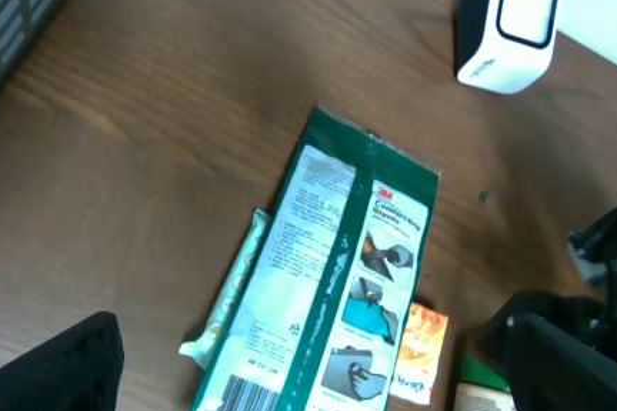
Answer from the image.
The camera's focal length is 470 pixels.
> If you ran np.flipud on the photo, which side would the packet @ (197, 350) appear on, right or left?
left
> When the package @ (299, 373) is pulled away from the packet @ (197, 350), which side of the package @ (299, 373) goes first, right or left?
right
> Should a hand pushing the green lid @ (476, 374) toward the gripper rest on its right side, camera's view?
yes
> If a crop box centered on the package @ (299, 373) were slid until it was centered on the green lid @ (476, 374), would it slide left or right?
right
